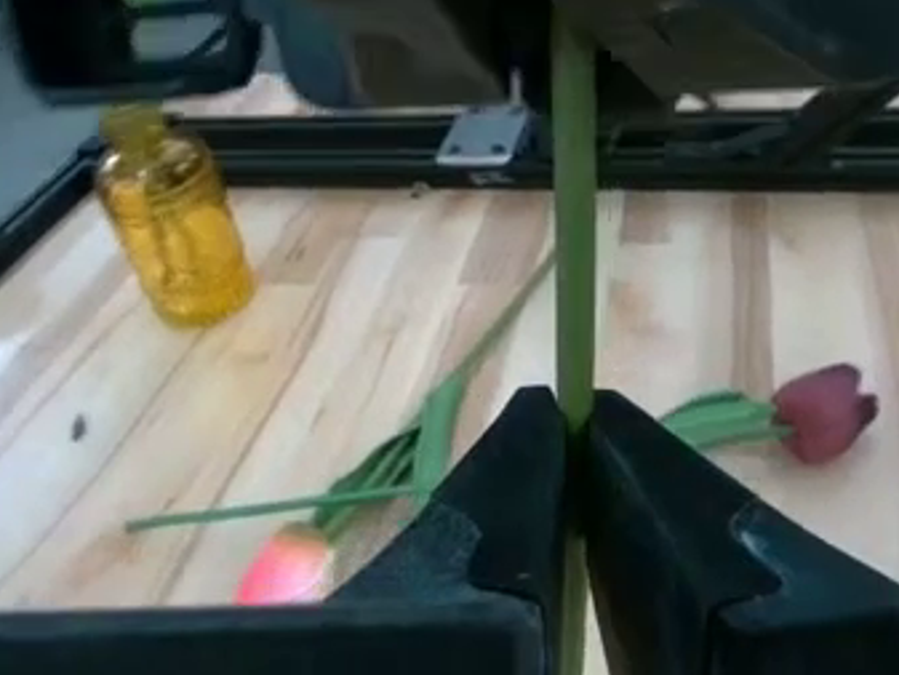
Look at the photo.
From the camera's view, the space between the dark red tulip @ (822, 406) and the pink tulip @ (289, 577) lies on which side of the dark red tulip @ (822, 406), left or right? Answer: left
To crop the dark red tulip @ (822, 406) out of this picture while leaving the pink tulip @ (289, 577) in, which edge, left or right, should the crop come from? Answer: right
